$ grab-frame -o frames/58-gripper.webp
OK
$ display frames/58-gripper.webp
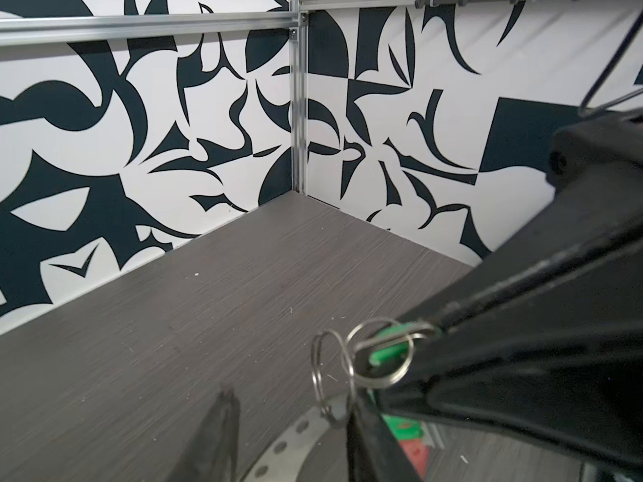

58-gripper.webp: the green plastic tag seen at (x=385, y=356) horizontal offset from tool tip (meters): 0.025 right
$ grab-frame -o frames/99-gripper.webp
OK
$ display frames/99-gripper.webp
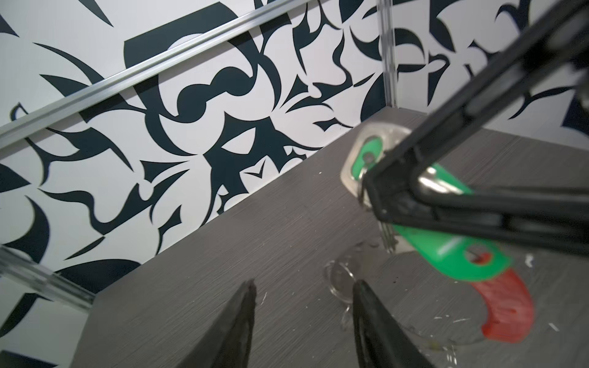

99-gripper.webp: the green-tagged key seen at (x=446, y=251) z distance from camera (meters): 0.061
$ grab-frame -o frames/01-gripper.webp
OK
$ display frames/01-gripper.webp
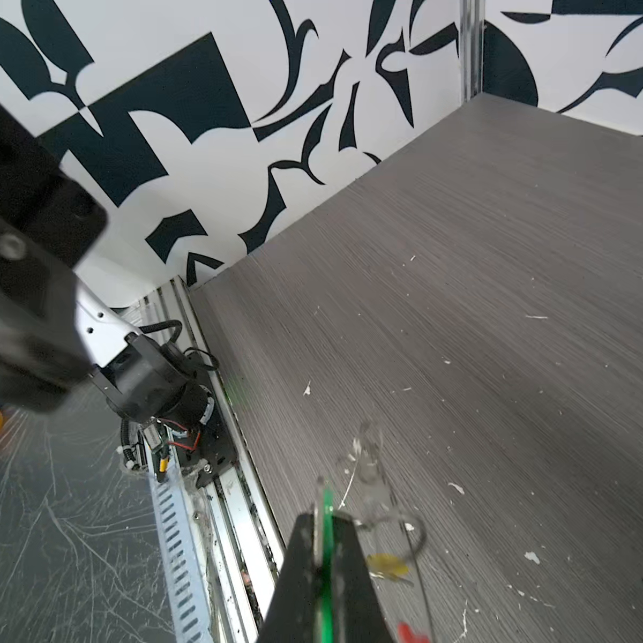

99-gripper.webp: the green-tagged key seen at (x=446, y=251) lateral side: right
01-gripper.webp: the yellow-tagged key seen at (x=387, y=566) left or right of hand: right
